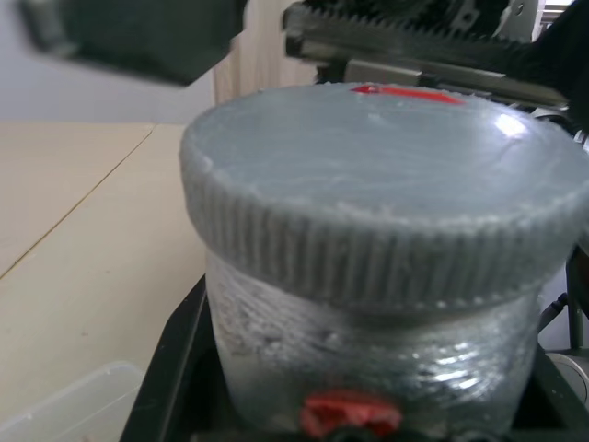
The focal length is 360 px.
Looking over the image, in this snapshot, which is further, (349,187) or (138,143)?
(138,143)

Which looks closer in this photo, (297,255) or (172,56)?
(297,255)

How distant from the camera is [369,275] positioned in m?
0.051

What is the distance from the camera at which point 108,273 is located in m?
0.306

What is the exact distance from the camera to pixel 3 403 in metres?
0.205

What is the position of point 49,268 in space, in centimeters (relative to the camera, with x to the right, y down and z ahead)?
(-21.2, 4.0, 31.0)

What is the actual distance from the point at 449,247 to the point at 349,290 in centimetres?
1.5

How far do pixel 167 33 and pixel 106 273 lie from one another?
27.3 cm

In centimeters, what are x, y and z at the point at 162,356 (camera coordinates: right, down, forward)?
(-2.3, 2.4, 6.3)

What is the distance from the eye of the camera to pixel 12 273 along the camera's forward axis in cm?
30.3

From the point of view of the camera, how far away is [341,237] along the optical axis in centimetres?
5.0

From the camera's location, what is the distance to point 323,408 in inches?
2.32

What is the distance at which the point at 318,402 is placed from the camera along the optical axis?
59mm

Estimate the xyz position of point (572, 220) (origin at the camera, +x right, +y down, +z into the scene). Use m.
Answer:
(0.042, 0.000, 0.054)

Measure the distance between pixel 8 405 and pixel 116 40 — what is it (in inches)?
9.20

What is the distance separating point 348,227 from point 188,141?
3.7 centimetres

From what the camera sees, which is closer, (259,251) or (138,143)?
(259,251)

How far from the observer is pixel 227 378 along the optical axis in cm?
6.4

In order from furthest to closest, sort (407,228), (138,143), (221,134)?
(138,143), (221,134), (407,228)

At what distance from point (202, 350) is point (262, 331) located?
12 mm

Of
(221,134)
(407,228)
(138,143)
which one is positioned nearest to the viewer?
(407,228)

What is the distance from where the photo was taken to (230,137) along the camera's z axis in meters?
0.069

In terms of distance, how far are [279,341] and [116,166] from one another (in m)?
0.517
